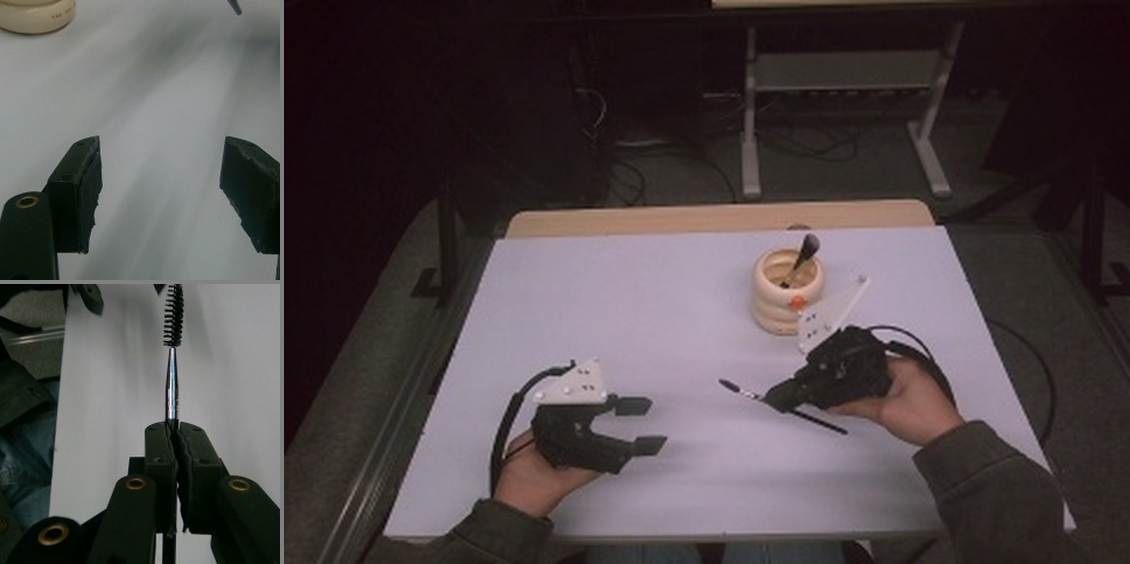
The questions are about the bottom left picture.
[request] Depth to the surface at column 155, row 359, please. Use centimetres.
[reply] 27.6
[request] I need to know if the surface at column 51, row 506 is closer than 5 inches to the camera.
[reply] No.
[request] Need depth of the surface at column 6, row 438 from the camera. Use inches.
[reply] 14.0
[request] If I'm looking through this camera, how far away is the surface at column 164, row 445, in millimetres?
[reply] 87
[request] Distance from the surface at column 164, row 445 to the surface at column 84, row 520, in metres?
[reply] 0.151
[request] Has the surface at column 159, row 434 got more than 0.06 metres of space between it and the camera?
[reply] Yes.
